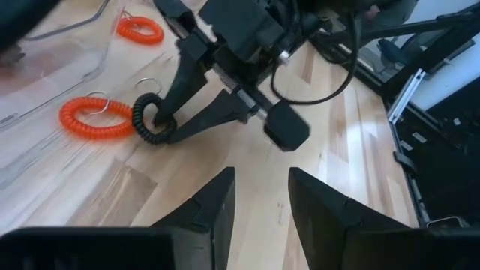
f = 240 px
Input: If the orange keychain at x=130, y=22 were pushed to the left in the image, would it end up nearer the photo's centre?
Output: No
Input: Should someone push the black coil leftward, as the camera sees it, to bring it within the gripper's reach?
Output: No
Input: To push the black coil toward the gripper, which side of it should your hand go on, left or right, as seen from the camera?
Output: Left
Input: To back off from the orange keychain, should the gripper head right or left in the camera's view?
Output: Right
